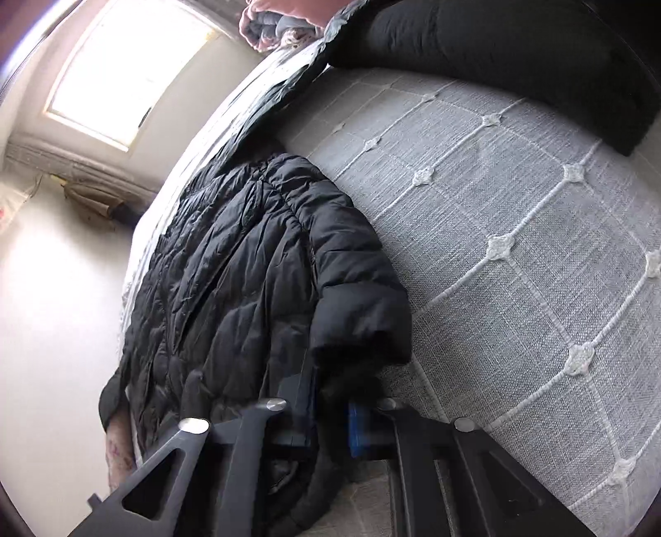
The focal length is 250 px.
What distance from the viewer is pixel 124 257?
177.6cm

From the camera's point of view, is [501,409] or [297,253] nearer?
[501,409]

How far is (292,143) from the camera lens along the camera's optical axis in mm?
275

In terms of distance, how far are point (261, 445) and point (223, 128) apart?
2.593ft

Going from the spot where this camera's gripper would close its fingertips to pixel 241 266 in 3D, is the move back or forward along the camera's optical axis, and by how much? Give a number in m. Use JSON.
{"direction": "forward", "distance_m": 0.056}

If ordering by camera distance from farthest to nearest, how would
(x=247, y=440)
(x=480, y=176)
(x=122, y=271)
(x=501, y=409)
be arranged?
1. (x=122, y=271)
2. (x=480, y=176)
3. (x=501, y=409)
4. (x=247, y=440)

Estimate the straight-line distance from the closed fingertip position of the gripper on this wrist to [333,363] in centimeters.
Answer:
3.2

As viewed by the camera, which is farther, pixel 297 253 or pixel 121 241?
pixel 121 241

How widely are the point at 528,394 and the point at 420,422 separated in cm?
5.9

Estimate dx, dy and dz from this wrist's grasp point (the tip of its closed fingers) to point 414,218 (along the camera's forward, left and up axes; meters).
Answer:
(0.016, -0.049, 0.077)

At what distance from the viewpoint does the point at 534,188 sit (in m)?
0.10

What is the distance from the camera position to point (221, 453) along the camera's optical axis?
0.06m

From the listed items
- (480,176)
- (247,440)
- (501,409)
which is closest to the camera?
(247,440)

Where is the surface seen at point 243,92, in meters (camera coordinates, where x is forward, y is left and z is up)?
(0.682, 0.322, 0.698)

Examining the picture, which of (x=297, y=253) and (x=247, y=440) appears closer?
(x=247, y=440)

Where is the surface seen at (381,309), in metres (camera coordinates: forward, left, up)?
(0.096, -0.019, -0.009)

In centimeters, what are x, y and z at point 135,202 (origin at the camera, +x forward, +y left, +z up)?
(184.4, 193.4, 81.5)

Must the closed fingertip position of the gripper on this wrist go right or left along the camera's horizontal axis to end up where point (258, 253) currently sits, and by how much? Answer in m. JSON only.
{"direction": "left", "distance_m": 0.054}

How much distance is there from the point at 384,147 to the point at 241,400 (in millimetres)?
216

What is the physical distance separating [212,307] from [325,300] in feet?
0.45

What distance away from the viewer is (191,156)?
76.5 centimetres

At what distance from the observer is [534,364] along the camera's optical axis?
3.23 inches

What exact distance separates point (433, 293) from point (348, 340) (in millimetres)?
60

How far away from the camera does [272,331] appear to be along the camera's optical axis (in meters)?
0.15

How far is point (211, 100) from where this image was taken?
1717mm

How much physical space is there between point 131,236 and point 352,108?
2.72 metres

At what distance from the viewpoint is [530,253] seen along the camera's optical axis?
9.7 cm
